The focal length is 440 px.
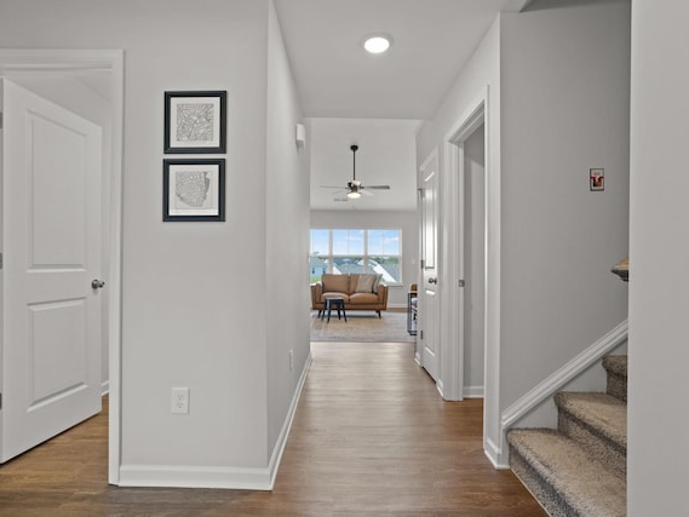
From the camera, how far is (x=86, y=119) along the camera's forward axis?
306 cm

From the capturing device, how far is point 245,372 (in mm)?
2044

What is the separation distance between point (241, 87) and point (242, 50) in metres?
0.17

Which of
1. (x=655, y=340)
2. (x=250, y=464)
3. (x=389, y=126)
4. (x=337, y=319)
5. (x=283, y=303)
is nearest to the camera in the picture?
(x=655, y=340)

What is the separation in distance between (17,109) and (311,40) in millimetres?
1656

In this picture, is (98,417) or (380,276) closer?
(98,417)

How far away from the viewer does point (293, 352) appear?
10.4ft

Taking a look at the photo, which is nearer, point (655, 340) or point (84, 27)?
point (655, 340)

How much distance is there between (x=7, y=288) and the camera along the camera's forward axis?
2.29 metres

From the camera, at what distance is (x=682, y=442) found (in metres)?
0.97

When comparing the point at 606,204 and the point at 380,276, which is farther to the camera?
the point at 380,276

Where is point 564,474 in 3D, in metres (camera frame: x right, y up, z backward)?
(0.90, -0.88, -1.81)

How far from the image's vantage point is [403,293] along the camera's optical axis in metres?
11.0

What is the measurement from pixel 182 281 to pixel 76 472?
1.10 meters

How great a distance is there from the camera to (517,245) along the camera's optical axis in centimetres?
227

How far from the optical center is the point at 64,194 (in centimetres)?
270

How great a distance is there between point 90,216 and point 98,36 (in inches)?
49.9

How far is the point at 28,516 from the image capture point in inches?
70.7

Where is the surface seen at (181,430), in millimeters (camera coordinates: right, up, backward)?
(-757, -797, -2050)

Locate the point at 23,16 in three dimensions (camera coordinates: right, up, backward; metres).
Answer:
(-1.51, 1.14, -2.09)

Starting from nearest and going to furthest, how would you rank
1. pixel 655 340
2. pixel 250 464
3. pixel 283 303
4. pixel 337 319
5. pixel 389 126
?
pixel 655 340
pixel 250 464
pixel 283 303
pixel 389 126
pixel 337 319

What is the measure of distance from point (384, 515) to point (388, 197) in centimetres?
822

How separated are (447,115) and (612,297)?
1.86m
